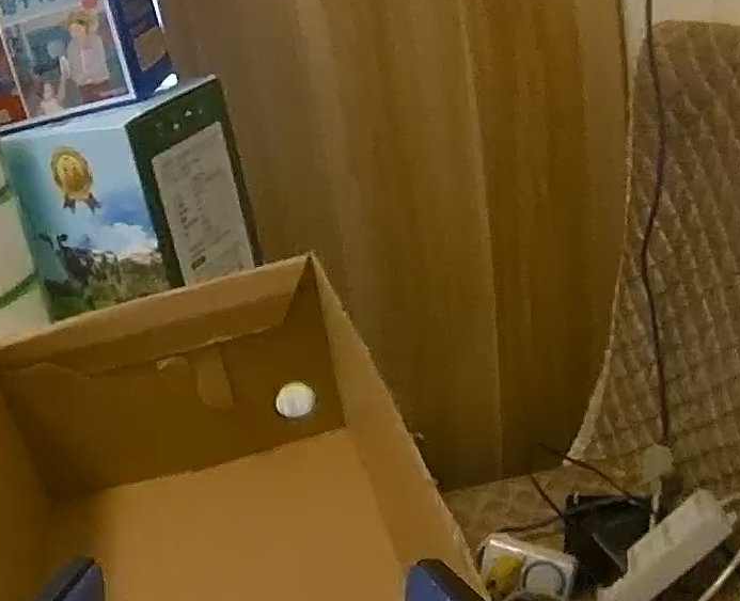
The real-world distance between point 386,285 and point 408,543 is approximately 0.547 meters.
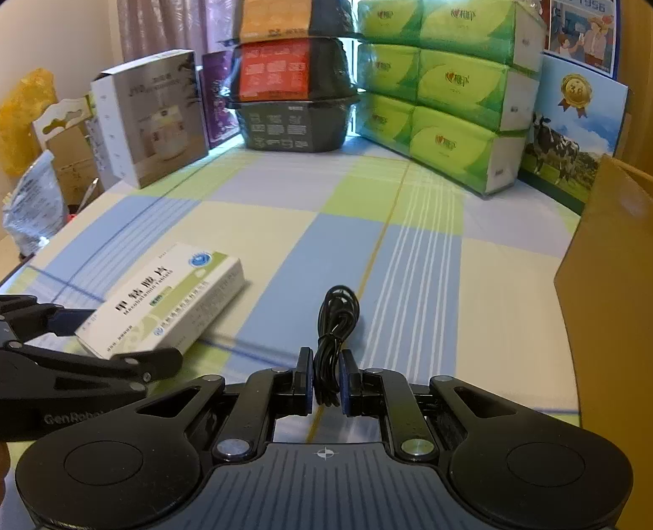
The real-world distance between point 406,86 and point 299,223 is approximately 0.257 meters.
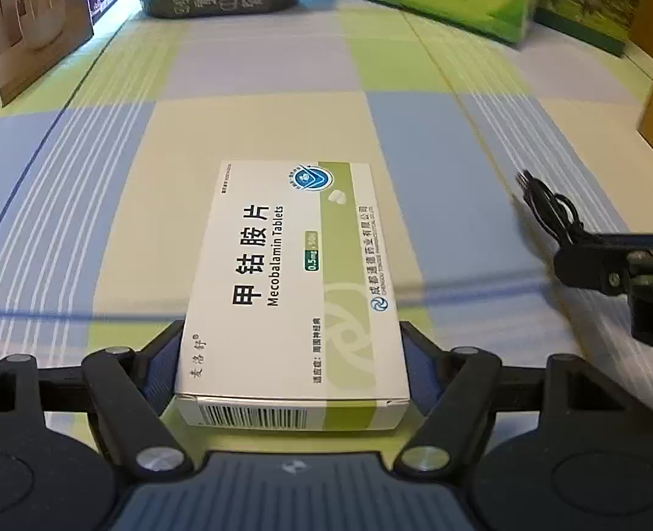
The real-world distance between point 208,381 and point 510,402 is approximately 0.083 meters.
